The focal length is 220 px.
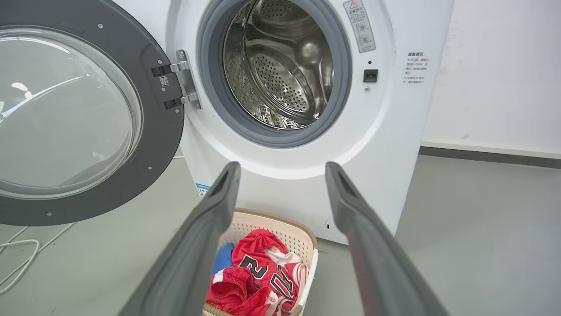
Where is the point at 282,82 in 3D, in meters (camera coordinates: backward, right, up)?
(-0.833, 0.016, 0.278)

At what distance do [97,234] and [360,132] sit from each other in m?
0.961

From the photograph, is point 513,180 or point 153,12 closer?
point 153,12

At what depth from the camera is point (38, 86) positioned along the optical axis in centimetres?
35.3

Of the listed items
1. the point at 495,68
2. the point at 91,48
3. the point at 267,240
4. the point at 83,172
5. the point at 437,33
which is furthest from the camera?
the point at 495,68

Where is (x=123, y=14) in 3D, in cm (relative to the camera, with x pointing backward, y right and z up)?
(-39.7, -29.4, 26.5)

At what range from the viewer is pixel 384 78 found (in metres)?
0.367

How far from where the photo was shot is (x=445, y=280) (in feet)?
1.699

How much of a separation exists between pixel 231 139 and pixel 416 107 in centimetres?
41.9

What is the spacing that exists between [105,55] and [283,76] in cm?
55.5

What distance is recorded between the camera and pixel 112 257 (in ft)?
2.232

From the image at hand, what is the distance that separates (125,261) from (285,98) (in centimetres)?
78.5

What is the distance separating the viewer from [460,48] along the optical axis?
733mm

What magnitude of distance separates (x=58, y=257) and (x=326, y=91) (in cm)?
109.5

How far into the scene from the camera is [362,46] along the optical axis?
1.172 ft

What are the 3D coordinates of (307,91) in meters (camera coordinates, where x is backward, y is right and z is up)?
(-0.816, 0.110, 0.241)

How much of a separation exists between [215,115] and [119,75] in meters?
0.213

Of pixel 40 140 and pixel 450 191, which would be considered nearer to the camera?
pixel 40 140

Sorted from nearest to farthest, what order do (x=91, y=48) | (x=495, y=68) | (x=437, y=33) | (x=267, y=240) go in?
1. (x=437, y=33)
2. (x=91, y=48)
3. (x=267, y=240)
4. (x=495, y=68)

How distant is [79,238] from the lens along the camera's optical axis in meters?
0.762

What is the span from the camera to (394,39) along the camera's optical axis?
12.62 inches

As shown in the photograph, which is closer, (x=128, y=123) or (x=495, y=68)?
(x=128, y=123)

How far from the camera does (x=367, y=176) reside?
1.504 ft
